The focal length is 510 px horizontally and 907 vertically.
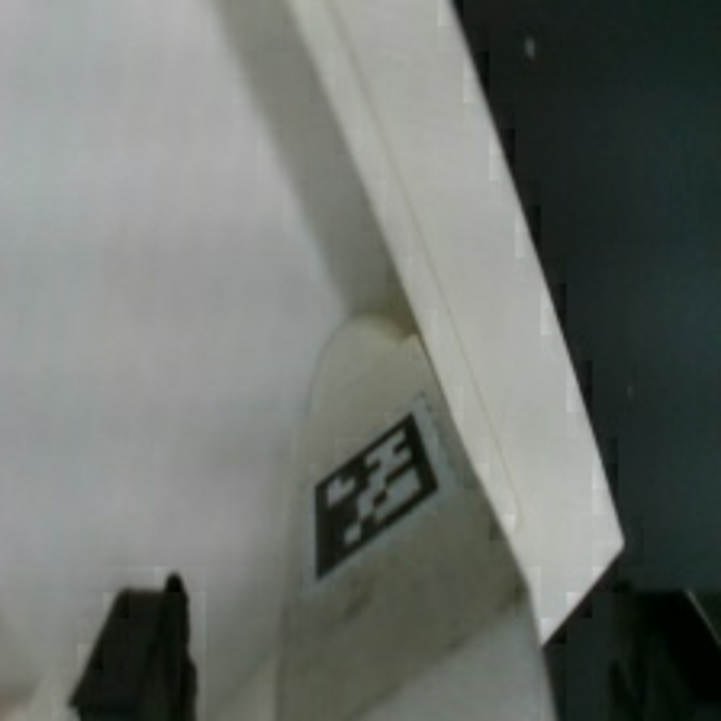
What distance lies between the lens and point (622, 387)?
15.1cm

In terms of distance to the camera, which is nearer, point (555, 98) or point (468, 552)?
point (468, 552)

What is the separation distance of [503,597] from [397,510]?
0.080 feet

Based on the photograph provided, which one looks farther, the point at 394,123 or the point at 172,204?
the point at 172,204

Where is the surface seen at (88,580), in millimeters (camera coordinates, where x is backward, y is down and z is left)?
(-142, 35, 77)

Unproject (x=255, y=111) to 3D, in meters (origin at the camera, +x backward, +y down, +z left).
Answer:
(-0.128, -0.034, 0.028)

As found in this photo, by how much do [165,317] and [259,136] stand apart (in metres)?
0.04

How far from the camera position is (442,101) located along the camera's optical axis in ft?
0.35

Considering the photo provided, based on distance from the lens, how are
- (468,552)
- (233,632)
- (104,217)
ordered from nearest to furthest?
(468,552) → (104,217) → (233,632)

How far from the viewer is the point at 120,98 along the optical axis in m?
0.12

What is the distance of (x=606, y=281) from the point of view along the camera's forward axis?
0.15 m

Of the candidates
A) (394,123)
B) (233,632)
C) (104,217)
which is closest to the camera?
(394,123)

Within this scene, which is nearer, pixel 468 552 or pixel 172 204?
pixel 468 552

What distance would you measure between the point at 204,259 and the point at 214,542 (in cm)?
4.6

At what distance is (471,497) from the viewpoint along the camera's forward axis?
0.07 m

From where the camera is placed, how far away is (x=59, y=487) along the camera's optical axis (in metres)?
0.14

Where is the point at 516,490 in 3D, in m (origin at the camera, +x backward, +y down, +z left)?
(-0.121, 0.018, -0.036)

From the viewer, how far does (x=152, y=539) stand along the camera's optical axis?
0.14 metres

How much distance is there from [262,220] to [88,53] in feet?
0.15

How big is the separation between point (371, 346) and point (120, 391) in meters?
0.07

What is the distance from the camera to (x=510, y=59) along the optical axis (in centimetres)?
13.4

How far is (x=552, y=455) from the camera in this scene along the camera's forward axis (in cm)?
12.0
